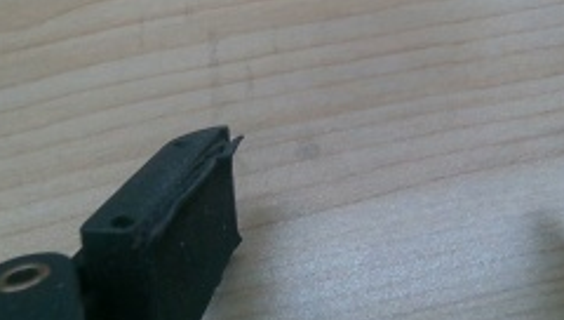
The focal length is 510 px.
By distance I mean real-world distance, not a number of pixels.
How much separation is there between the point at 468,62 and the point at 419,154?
3.1 cm

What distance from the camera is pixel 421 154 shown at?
11.9 cm

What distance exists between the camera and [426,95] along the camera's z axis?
0.126 meters

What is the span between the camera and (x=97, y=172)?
0.421 feet

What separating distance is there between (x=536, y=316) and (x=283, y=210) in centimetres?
5.9

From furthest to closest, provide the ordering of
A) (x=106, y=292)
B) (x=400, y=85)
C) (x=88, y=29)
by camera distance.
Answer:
(x=88, y=29), (x=400, y=85), (x=106, y=292)

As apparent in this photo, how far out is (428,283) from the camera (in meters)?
0.107

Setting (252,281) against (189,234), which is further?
(252,281)

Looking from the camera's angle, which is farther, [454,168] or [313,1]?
[313,1]

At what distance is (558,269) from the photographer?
104mm

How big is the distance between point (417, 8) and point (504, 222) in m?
0.064

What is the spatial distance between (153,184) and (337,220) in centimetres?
5.1

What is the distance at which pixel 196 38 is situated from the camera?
14.2 cm

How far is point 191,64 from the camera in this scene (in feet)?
0.454

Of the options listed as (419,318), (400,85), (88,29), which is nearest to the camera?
(419,318)

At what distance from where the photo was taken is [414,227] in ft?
0.369

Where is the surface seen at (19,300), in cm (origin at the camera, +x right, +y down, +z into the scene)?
(-2.9, 1.5, 6.2)

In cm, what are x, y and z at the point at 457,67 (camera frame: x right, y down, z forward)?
(4.6, -2.4, 12.8)

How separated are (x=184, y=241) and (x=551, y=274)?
3.07 inches

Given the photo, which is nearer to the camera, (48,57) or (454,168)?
(454,168)

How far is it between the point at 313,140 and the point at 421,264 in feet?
0.128

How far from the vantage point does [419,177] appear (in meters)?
0.117

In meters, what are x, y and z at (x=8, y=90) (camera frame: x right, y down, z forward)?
(-0.070, -0.018, 0.142)
